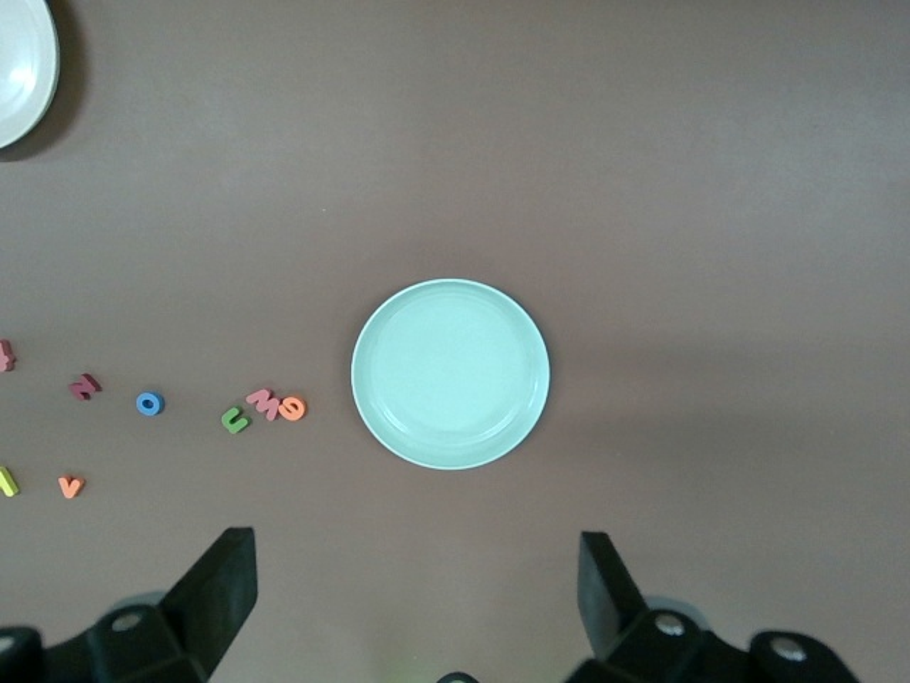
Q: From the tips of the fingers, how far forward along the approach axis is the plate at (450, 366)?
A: roughly 407 millimetres
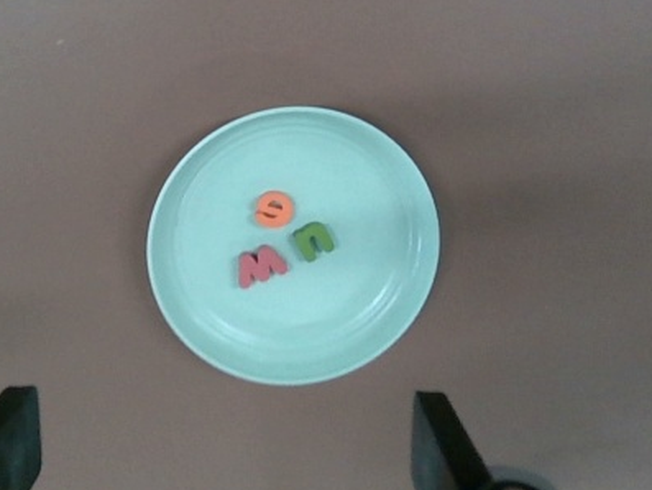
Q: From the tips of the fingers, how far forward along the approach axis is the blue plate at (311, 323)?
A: roughly 292 millimetres
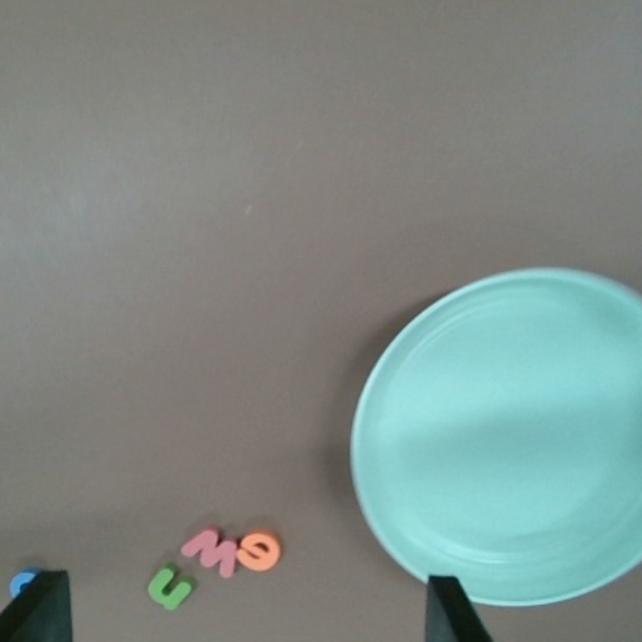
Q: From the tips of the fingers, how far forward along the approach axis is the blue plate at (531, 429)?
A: roughly 194 millimetres
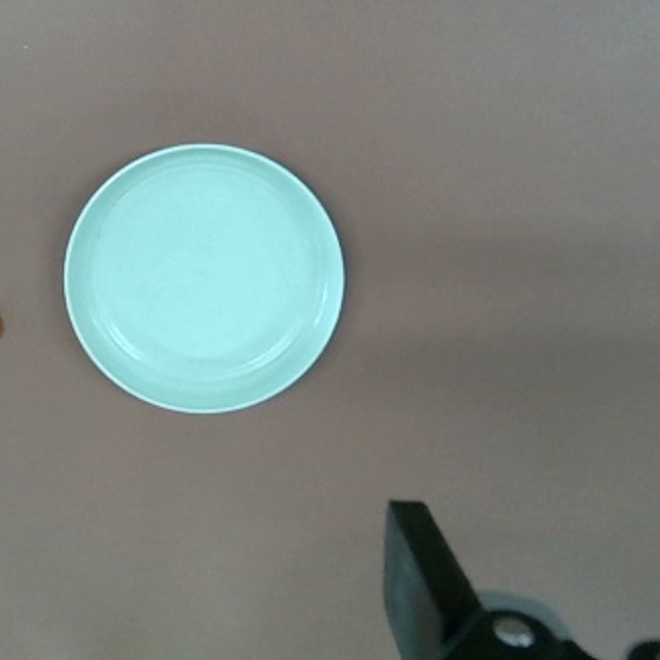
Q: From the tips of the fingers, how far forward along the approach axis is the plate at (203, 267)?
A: roughly 407 millimetres
